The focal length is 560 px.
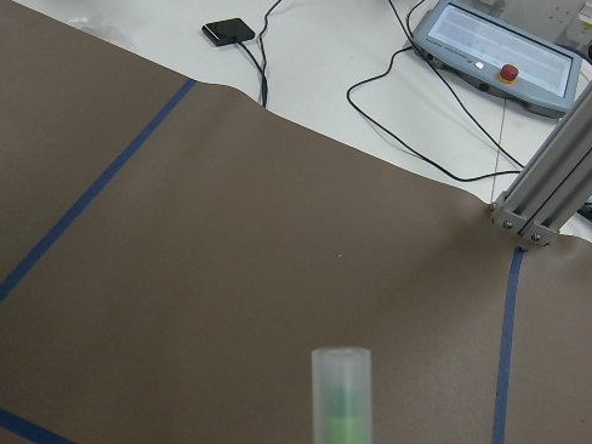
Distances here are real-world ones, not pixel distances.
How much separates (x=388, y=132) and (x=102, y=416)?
1.955 feet

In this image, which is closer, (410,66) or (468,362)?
(468,362)

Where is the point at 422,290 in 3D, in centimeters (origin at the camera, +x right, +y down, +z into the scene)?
(11.9, 6.4, 52.5)

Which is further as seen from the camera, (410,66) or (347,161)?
(410,66)

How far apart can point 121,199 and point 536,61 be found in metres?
0.841

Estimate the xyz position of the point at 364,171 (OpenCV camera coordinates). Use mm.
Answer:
(75, -55, 611)

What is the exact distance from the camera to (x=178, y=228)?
50.5cm

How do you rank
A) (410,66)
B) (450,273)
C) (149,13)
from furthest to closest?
(410,66)
(149,13)
(450,273)

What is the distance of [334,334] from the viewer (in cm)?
47.4

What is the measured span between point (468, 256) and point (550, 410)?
0.161 metres

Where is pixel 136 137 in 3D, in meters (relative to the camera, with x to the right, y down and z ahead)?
(-0.159, -0.084, 0.563)

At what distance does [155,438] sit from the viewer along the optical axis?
1.275ft

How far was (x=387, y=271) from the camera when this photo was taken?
0.530 metres

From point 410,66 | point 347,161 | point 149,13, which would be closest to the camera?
point 347,161

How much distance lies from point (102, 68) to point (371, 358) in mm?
419

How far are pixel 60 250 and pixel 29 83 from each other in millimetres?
214

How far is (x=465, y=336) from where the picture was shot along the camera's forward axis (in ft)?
1.652

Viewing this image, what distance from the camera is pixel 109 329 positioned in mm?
430

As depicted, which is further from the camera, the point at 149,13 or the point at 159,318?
the point at 149,13

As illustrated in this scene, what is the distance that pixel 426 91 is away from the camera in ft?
3.085

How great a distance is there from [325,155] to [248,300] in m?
0.207

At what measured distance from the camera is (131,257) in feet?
1.558

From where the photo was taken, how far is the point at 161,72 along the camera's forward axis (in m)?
0.636
